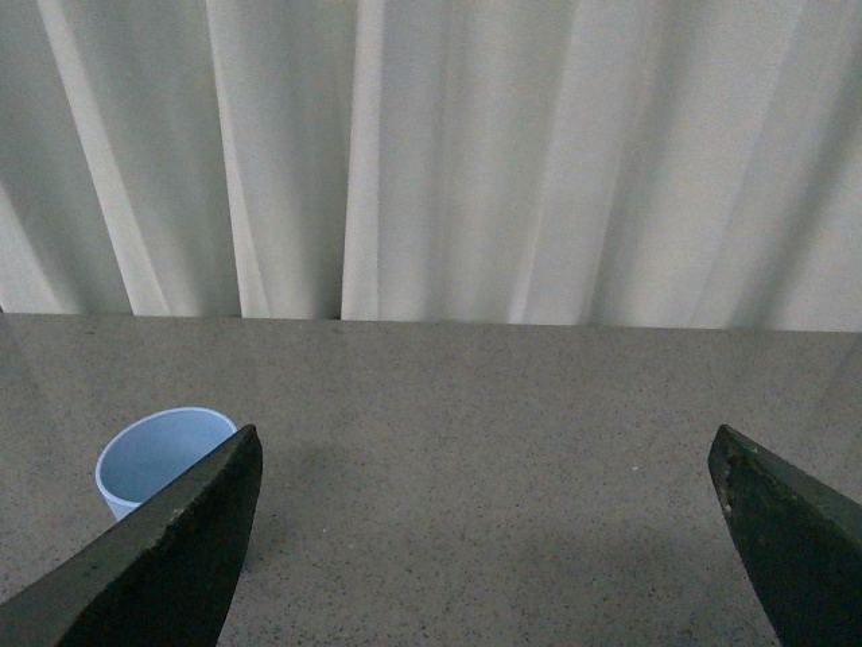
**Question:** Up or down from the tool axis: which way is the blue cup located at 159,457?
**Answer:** Down.

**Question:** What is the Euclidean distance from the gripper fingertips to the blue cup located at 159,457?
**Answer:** 308 mm.

